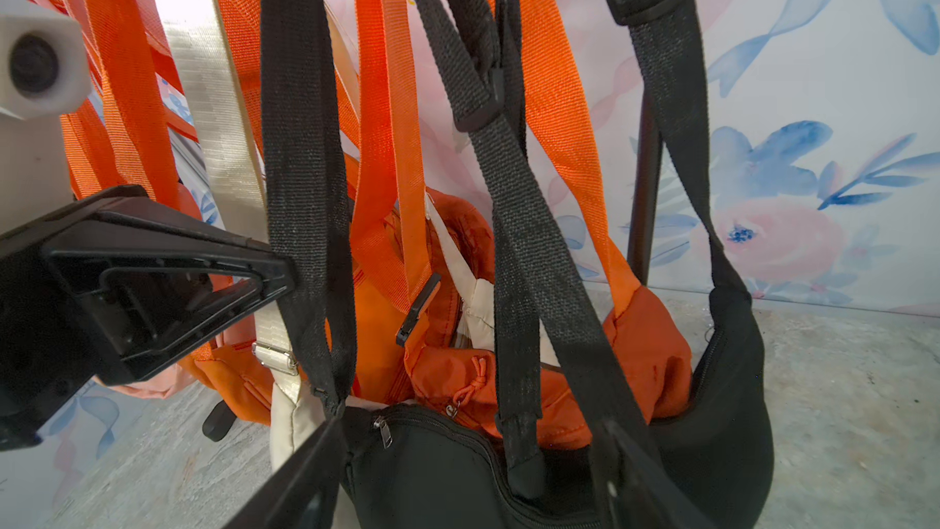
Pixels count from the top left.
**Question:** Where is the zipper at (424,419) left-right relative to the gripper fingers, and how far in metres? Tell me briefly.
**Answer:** To be in line with the zipper at (424,419), the fingertips should slide 0.047m left.

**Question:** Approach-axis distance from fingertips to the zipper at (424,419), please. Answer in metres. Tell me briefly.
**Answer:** Looking down the gripper's axis, the fingertips are behind the zipper at (424,419) by 0.158m.

